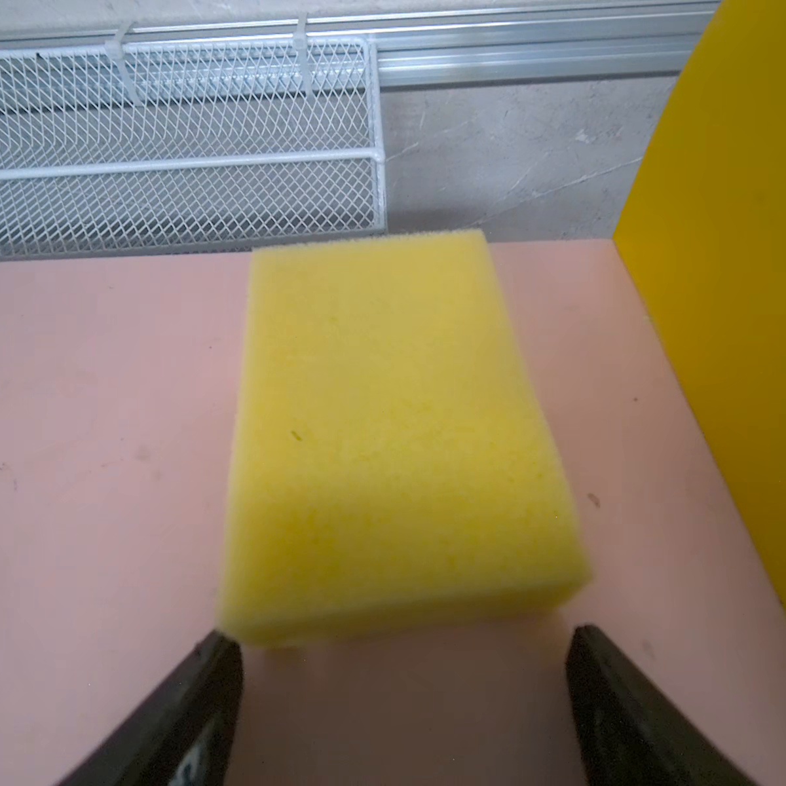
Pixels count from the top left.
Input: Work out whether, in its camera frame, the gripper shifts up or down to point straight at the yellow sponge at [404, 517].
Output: Up
